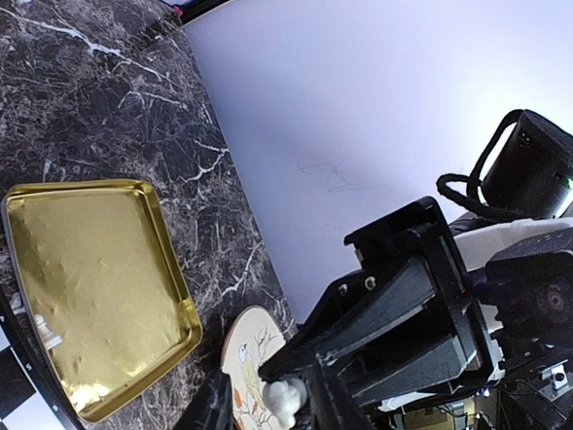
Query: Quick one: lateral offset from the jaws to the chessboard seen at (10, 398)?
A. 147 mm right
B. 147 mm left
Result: B
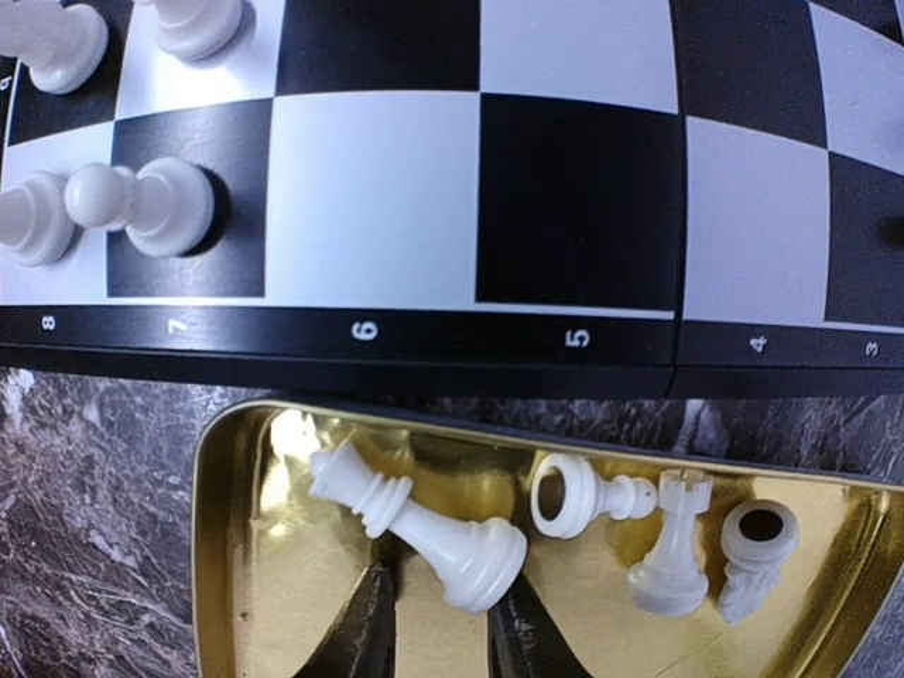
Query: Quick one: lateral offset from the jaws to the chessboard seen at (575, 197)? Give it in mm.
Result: 20 mm right.
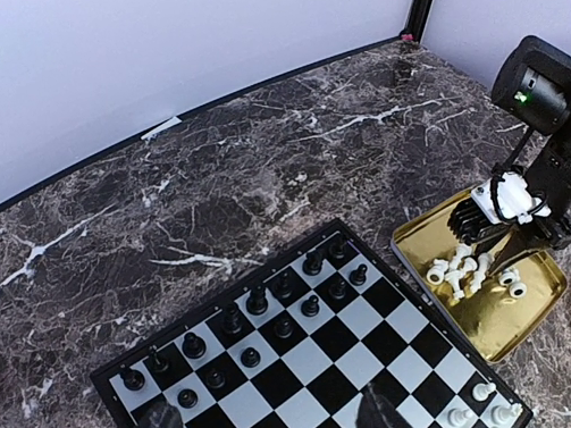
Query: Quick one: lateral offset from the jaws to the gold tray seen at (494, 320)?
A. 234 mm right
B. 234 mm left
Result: A
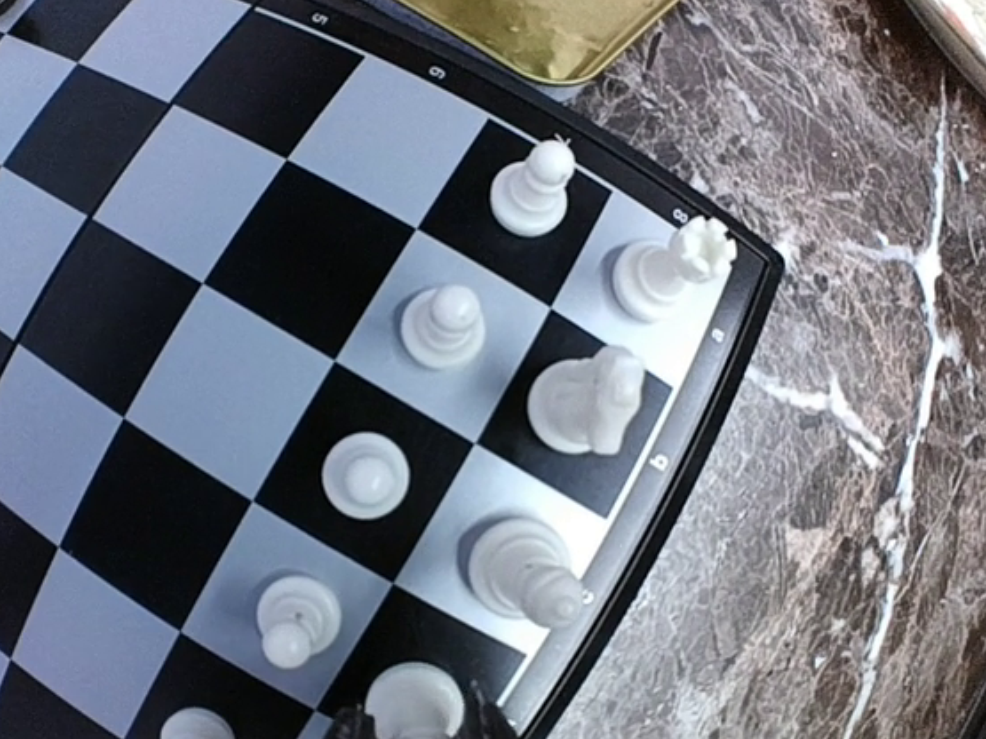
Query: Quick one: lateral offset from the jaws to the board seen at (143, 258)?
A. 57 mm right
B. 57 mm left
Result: B
